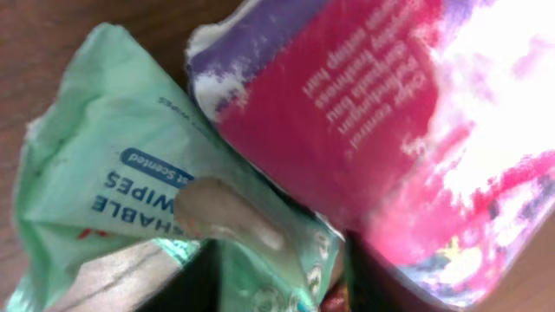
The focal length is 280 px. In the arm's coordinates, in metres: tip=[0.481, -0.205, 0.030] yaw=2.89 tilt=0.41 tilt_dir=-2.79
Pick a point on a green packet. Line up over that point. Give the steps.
Green packet: pixel (122, 142)
Going straight down, the gripper lands at: (274, 257)
Error right in the image: about -0.043 m
Error up in the image: about 0.042 m
Image right, in the arm's axes = (cos(yaw), sin(yaw)) = (cos(2.89), sin(2.89)) = (-0.969, 0.249)
Image up, in the arm's axes = (-sin(yaw), cos(yaw)) = (-0.249, -0.969)
Move = error right * image right + error up * image up = -0.043 * (-0.969, 0.249) + 0.042 * (-0.249, -0.969) = (0.031, -0.051) m
New position = tip + move = (0.481, -0.205) + (0.031, -0.051) = (0.512, -0.256) m
Length of the move = sqrt(0.031^2 + (-0.051)^2) = 0.060 m
Lined up before moving (within 0.02 m)? 0.060 >= 0.02, so no
